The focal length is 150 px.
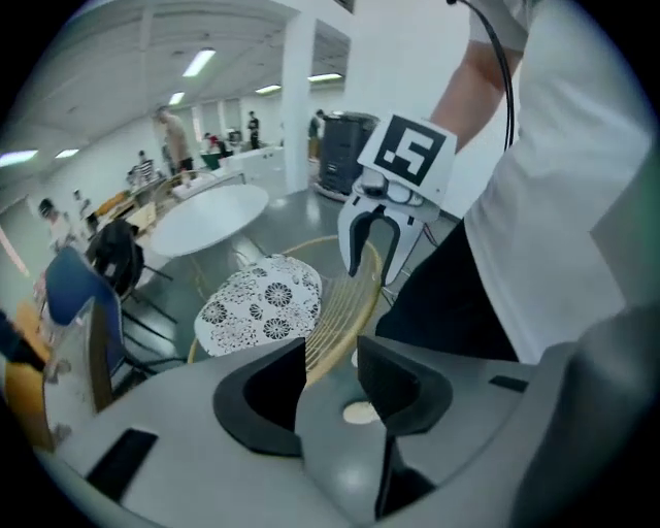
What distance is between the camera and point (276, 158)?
3.878 meters

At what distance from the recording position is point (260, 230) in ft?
5.194

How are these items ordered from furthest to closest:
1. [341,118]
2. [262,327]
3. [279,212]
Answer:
[279,212] → [341,118] → [262,327]

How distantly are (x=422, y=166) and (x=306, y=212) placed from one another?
1.800 m

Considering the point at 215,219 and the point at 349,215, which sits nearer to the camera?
the point at 349,215

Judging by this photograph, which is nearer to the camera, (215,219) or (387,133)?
(387,133)

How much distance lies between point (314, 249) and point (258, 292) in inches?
36.53

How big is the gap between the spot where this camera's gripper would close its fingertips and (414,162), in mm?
168

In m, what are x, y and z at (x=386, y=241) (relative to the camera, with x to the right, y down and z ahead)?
(0.547, -0.207, 1.507)

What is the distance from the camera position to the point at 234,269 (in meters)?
1.195

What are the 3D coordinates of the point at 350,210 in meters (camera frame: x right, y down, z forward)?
(0.024, -0.068, 0.198)

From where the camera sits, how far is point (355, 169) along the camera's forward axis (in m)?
1.701

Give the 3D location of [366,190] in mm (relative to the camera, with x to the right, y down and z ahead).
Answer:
(39, -81, 163)

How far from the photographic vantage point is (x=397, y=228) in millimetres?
181

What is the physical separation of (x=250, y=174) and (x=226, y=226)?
4249mm

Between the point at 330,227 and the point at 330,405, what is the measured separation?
149.2 cm

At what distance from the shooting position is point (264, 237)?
59.14 inches

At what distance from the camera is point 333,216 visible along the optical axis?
1.764 metres

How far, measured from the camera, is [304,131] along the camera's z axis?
1.684 meters

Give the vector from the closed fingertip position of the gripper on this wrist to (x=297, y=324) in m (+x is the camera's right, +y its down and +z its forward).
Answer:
(-0.110, 0.133, 0.333)

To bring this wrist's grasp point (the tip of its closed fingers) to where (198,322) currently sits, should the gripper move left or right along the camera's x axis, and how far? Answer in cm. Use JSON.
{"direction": "left", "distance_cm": 40.5}

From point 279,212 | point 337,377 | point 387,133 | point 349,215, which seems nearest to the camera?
point 387,133

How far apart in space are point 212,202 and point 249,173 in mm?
4003

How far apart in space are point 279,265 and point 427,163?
0.551 meters

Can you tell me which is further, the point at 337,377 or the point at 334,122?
the point at 334,122

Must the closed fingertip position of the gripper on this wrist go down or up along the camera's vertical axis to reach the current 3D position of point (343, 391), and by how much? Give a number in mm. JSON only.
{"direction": "down", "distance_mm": 660}

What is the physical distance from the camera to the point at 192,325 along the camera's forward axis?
83.8 cm
